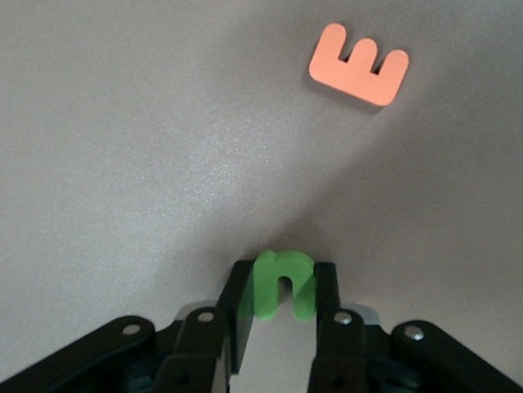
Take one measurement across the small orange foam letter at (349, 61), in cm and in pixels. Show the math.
Actual span ≈ 3.1 cm
Edge pixels: (316, 47), (400, 83)
Span in the image = sqrt((400 - 316)^2 + (83 - 47)^2) = 91 px
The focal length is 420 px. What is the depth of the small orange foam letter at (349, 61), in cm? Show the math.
Distance from the camera = focal length * actual span / span in the image = 420 * 3.1 / 91 = 14.3 cm
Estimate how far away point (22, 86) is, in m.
0.16
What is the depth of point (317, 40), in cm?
15.1
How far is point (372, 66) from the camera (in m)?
0.15
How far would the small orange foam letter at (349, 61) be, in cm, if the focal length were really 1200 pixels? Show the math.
Distance from the camera = focal length * actual span / span in the image = 1200 * 3.1 / 91 = 40.9 cm
